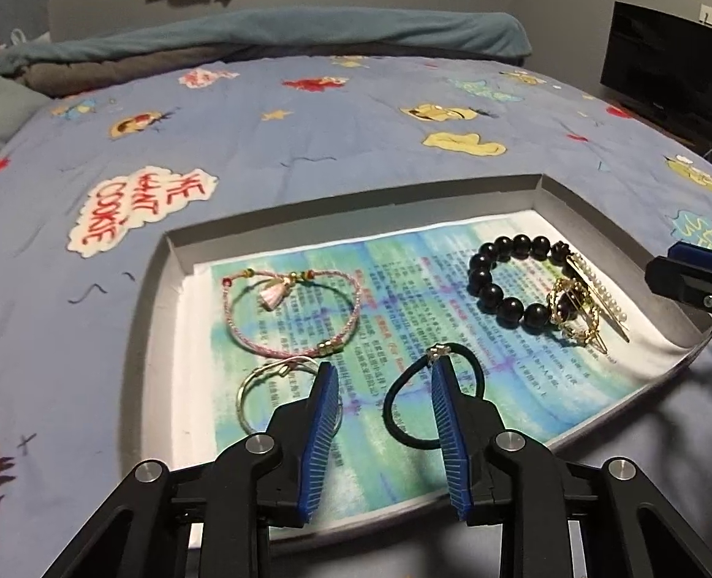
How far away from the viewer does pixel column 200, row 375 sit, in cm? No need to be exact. 18 centimetres.
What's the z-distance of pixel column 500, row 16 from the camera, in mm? 968 millimetres.
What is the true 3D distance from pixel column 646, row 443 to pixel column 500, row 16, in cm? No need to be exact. 135 centimetres.
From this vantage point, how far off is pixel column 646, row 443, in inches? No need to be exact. 5 inches.
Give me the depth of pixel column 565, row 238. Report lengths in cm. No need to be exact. 26 centimetres.
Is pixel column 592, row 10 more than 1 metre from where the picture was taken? Yes.
